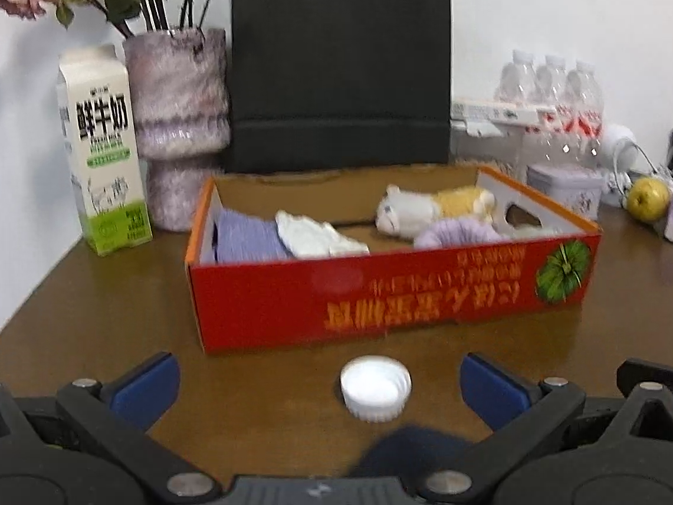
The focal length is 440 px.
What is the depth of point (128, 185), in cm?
46.0
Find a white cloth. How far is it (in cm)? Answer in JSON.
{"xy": [317, 235], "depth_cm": 37.6}
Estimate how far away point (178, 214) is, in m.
0.507
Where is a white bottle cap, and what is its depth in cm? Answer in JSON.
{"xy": [374, 389], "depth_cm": 24.1}
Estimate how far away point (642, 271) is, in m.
0.395
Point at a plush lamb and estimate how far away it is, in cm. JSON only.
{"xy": [432, 206], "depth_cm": 44.0}
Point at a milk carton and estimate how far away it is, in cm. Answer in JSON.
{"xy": [102, 150], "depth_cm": 42.6}
